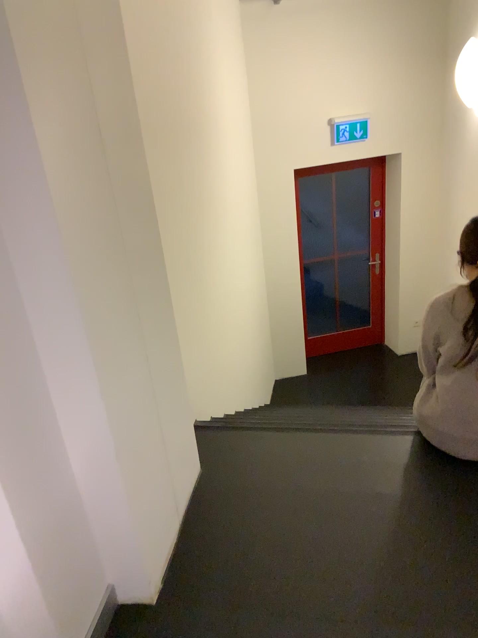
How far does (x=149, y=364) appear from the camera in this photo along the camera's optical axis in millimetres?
1581

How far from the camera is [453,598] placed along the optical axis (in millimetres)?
1447

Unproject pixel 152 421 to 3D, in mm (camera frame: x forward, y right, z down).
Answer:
(1578, -257, 326)

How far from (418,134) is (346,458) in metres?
3.60

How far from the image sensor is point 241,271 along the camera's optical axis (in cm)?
399

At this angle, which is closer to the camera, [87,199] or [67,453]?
[87,199]

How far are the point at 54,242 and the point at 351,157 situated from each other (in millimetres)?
4115

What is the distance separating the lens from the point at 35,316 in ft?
3.93

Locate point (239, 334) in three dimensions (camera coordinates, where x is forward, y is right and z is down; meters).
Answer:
(3.83, 0.01, 0.16)

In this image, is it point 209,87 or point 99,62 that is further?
point 209,87

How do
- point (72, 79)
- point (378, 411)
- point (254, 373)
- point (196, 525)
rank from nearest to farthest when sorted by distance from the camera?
point (72, 79) < point (196, 525) < point (378, 411) < point (254, 373)

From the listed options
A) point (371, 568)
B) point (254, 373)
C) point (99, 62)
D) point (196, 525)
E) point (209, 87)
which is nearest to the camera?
point (99, 62)

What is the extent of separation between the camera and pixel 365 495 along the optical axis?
1830mm

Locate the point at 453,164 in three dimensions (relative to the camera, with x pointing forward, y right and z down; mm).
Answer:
(4395, 1790, -1226)

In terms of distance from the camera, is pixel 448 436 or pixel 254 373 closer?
pixel 448 436

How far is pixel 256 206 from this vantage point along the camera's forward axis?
462 cm

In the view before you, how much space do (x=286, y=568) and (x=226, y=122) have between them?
2.86m

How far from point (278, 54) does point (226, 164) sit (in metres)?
1.48

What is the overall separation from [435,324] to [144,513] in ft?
3.79

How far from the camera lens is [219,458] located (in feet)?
6.88

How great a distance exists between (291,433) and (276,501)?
40 centimetres

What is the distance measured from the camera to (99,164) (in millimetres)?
1279

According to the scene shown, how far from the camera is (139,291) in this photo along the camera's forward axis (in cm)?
150
